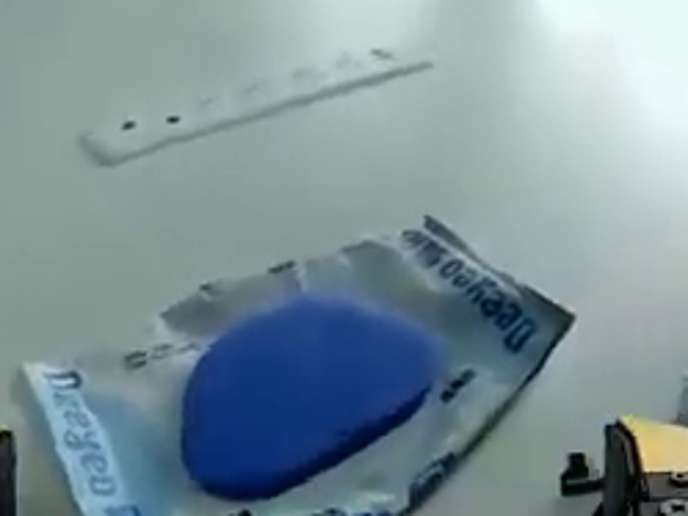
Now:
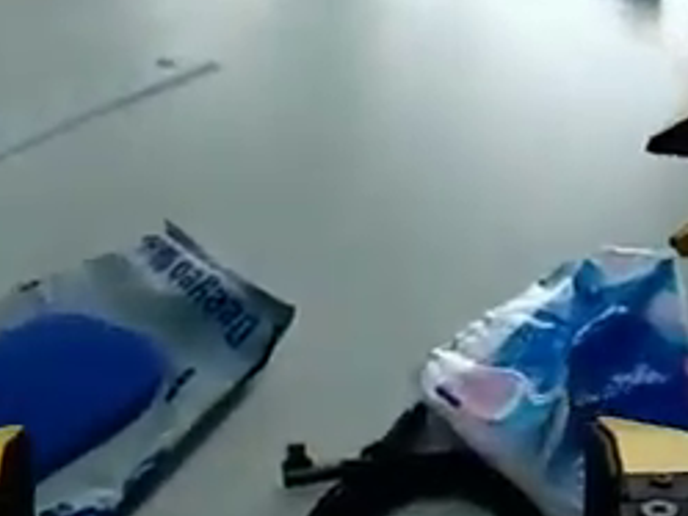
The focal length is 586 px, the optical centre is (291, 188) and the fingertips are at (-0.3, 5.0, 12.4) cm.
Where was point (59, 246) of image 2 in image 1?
[297, 230]
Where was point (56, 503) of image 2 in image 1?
[326, 508]
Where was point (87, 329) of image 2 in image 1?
[353, 320]
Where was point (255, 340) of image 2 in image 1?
[535, 346]
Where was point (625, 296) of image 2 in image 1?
out of view
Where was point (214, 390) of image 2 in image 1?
[496, 394]
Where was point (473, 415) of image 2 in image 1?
out of view
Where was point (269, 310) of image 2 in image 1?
[550, 316]
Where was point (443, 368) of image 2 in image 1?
out of view
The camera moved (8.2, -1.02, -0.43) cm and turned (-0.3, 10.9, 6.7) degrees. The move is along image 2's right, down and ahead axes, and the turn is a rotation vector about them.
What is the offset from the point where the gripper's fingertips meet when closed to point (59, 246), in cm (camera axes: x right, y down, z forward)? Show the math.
In image 1: (297, 230)
Lens distortion: too large to triangulate
Depth by eye ~ 32.2 cm
Right of the camera ~ -13.6 cm
Down from the camera ~ 3.4 cm
From the fingertips = (right, down, depth) - fingertips = (-13.6, 3.4, 32.2) - (-0.3, 5.0, 12.4) = (-13.3, -1.6, 19.8) cm
Between the fingers? no
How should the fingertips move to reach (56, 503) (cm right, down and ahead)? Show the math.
In image 1: (326, 508)
Lens distortion: too large to triangulate
Depth by eye ~ 19.0 cm
Right of the camera ~ -9.1 cm
Down from the camera ~ 12.2 cm
From the fingertips = (right, down, depth) - fingertips = (-9.1, 12.2, 19.0) - (-0.3, 5.0, 12.4) = (-8.8, 7.2, 6.6) cm
Between the fingers? no
